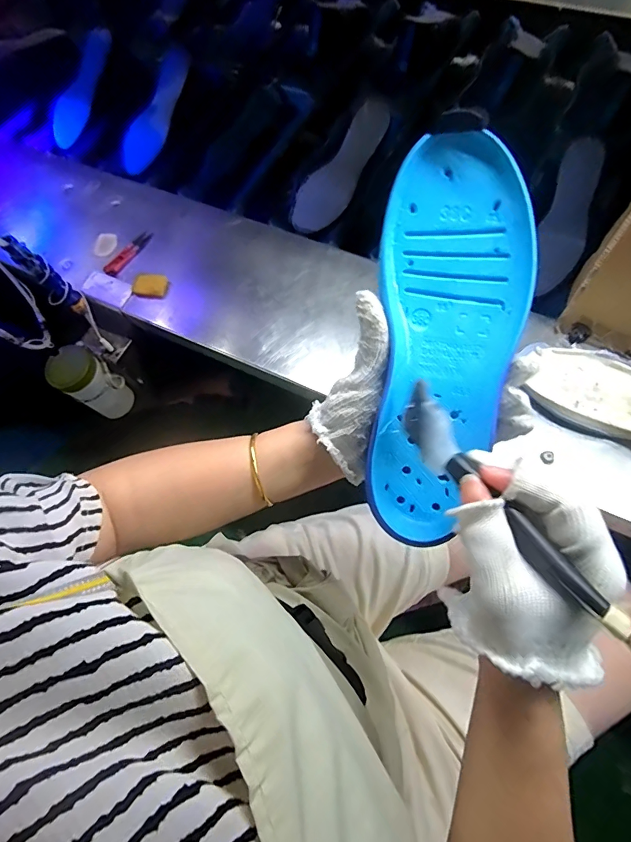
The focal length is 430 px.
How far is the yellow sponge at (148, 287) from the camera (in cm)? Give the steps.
Opposite edges: (131, 285), (169, 287)
Actual size ≈ 6.0 cm
Apparent size = √((169 − 131)² + (287 − 285)²) = 38 px
Distance from the camera = focal length × actual size ÷ apparent size = 430 × 6.0 ÷ 38 = 67.9 cm
